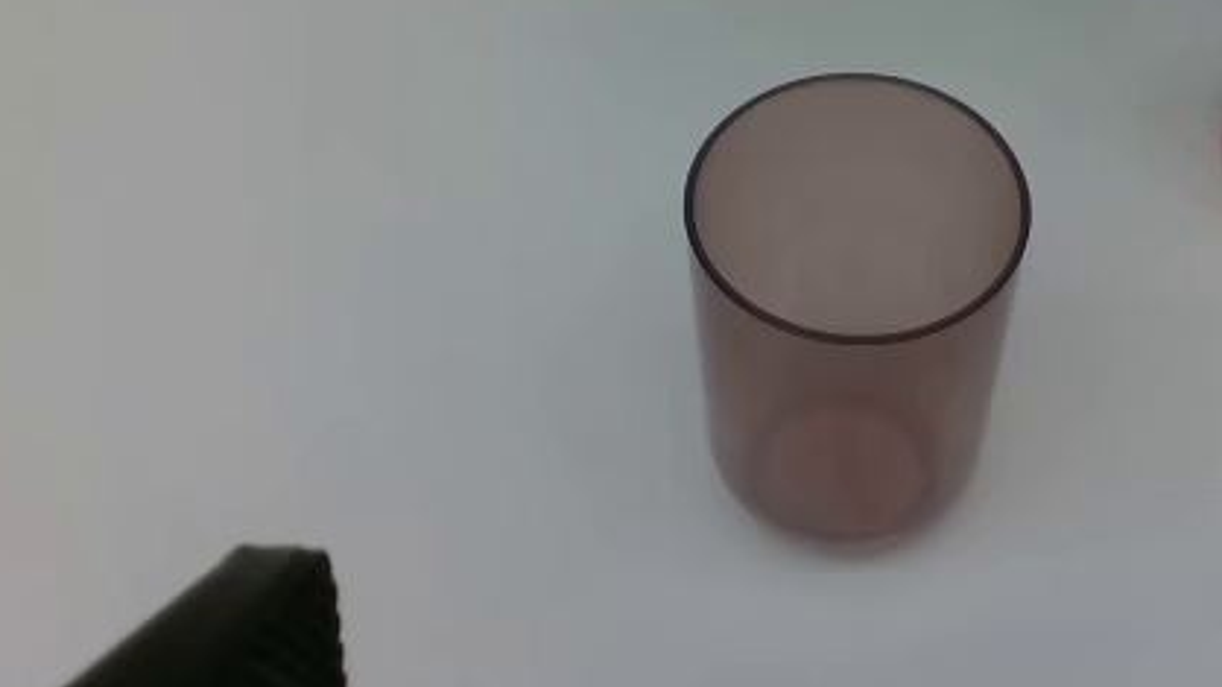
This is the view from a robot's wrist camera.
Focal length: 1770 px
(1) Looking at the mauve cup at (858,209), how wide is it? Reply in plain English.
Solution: The real width of the mauve cup at (858,209) is roughly 6.2 centimeters.
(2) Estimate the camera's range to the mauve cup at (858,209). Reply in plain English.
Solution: From the viewpoint of this photo, the mauve cup at (858,209) is 40.0 centimeters away.
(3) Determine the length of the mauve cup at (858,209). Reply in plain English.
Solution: The longest visible dimension of the mauve cup at (858,209) is 10.4 centimeters.
